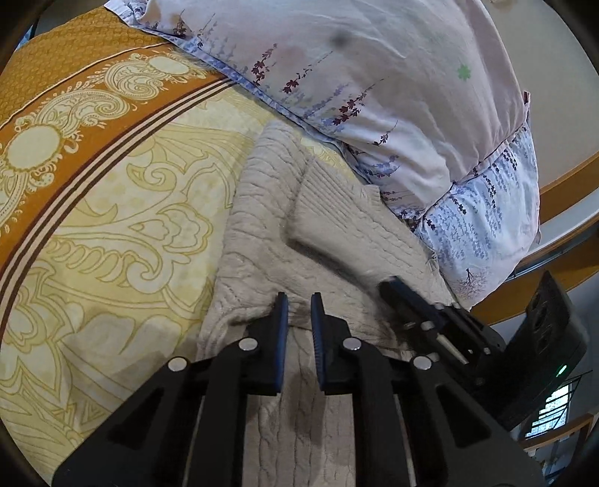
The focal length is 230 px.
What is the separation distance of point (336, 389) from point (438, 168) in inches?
12.75

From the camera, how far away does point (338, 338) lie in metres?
0.085

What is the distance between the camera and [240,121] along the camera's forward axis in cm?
18.0

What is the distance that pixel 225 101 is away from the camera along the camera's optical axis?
179 mm

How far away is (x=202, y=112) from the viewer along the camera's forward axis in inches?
6.05

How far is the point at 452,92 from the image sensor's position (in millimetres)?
180

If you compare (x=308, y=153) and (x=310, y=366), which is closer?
(x=310, y=366)

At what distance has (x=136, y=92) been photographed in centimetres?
11.4

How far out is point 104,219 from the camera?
8.2 cm

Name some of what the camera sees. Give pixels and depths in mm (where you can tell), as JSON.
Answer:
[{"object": "beige cable-knit sweater", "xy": [262, 232]}, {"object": "sheet", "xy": [75, 75]}, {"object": "large floral pillow", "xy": [375, 85], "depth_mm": 189}, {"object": "yellow patterned bedsheet", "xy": [112, 224], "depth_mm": 84}]

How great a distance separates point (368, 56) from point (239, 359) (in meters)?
0.252

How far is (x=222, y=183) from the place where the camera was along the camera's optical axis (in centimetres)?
14.2

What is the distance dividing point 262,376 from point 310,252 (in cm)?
10.3

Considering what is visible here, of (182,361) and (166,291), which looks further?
(166,291)

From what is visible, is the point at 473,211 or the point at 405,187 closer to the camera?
the point at 405,187

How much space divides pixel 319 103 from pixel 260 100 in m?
0.067

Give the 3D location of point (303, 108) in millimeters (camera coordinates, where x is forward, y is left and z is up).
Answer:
(220, -5, 147)

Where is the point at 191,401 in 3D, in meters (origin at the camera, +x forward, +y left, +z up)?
(0.057, 0.036, -0.053)
